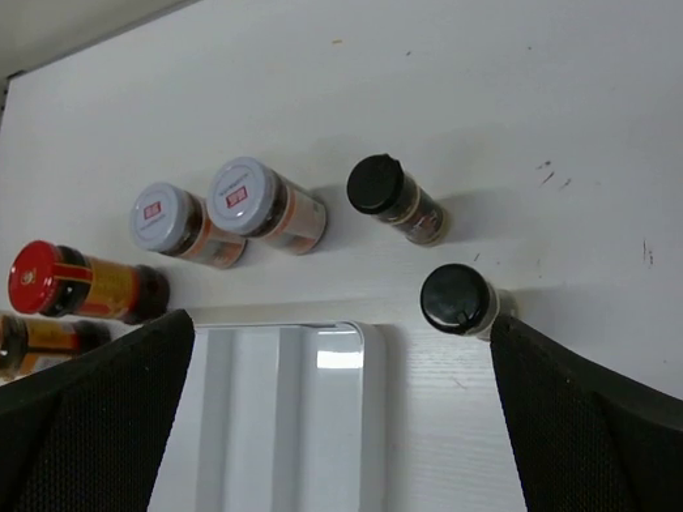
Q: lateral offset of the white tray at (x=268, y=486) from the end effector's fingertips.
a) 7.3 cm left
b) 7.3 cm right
a
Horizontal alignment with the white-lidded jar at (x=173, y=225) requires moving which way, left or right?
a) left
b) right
a
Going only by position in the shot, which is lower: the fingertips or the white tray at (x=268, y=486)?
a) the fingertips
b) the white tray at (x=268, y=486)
b
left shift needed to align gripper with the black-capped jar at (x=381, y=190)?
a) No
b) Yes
a
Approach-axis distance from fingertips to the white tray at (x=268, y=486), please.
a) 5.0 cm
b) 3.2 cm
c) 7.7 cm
a
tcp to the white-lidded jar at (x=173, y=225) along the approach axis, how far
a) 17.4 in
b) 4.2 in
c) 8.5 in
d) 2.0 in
c
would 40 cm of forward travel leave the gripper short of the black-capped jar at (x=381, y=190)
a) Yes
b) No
b
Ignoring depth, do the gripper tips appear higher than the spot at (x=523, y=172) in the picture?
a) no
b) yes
a
